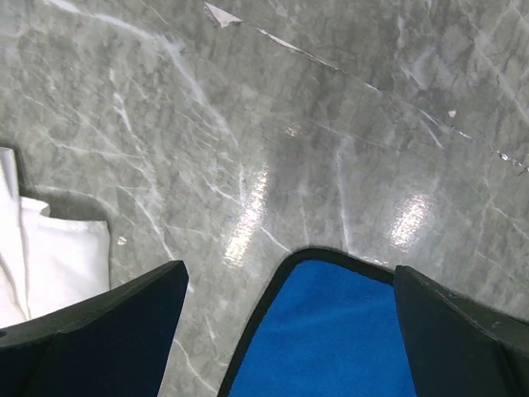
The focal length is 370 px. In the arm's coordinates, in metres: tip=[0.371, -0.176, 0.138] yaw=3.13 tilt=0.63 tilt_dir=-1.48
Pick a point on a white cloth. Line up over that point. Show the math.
White cloth: pixel (53, 259)
Where the gripper would land: (310, 208)
Error right in the image: about -0.183 m
Error up in the image: about -0.034 m
Image right, in the arm's axes = (cos(yaw), sin(yaw)) = (cos(3.13), sin(3.13)) = (-1.000, 0.012)
Image up, in the arm's axes = (-sin(yaw), cos(yaw)) = (-0.012, -1.000)
Move = error right * image right + error up * image up = -0.183 * (-1.000, 0.012) + (-0.034) * (-0.012, -1.000) = (0.183, 0.032) m
New position = tip + move = (0.371, -0.176) + (0.183, 0.032) = (0.554, -0.144) m
Distance to move = sqrt(0.183^2 + 0.032^2) = 0.186 m
Already lined up (within 0.02 m)? 0.186 >= 0.02, so no
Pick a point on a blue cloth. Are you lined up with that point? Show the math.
Blue cloth: pixel (322, 385)
Where the gripper would land: (310, 208)
Error right in the image: about 0.011 m
Error up in the image: about -0.148 m
Image right, in the arm's axes = (cos(yaw), sin(yaw)) = (cos(3.13), sin(3.13)) = (-1.000, 0.012)
Image up, in the arm's axes = (-sin(yaw), cos(yaw)) = (-0.012, -1.000)
Move = error right * image right + error up * image up = 0.011 * (-1.000, 0.012) + (-0.148) * (-0.012, -1.000) = (-0.009, 0.148) m
New position = tip + move = (0.371, -0.176) + (-0.009, 0.148) = (0.362, -0.028) m
Distance to move = sqrt((-0.009)^2 + 0.148^2) = 0.148 m
Lined up (within 0.02 m)? 0.148 >= 0.02, so no
